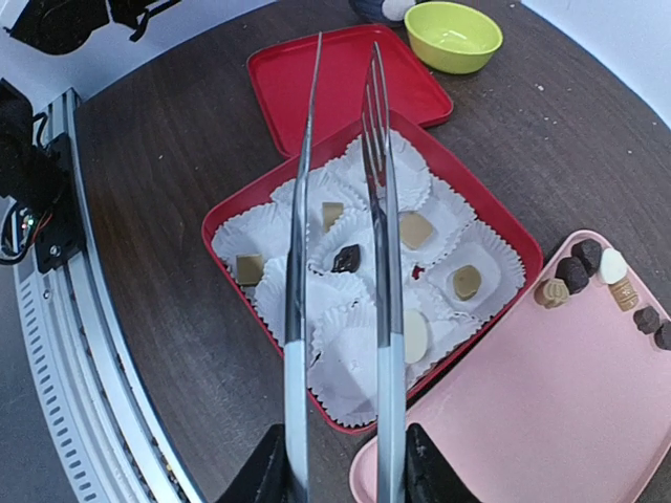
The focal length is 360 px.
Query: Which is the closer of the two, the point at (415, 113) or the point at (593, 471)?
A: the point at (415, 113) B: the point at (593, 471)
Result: B
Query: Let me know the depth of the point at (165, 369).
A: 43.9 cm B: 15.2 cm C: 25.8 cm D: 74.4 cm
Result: C
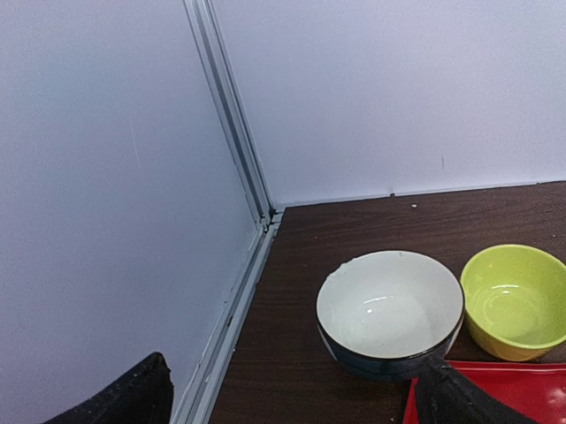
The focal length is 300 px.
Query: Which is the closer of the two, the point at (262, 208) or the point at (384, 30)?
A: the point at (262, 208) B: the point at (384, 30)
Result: B
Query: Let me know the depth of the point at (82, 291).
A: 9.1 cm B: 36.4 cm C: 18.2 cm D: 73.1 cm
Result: C
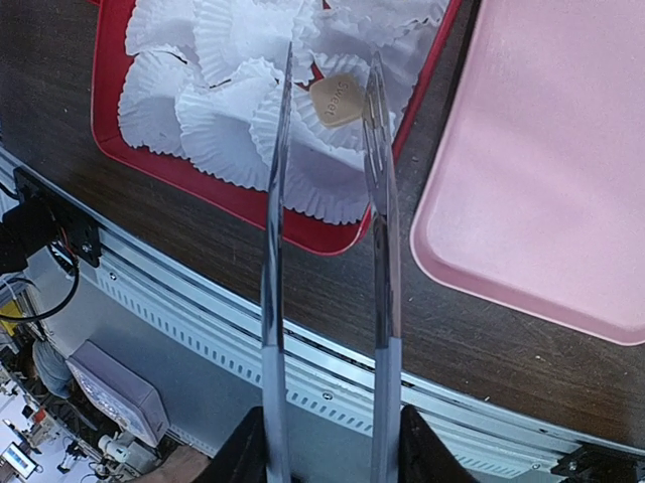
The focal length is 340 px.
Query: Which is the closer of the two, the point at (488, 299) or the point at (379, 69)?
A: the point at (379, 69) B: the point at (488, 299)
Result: A
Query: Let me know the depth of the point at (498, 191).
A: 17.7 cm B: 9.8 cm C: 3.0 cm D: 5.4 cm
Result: A
